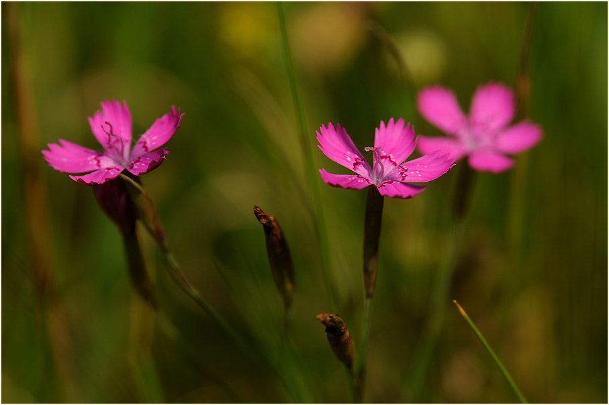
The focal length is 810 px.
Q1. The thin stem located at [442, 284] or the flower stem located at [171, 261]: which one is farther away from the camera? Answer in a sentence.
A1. The thin stem is farther.

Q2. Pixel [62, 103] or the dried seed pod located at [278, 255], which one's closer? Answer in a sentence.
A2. That's the dried seed pod located at [278, 255].

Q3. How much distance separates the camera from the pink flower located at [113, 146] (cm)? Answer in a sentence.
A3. The depth is 11.1 cm.

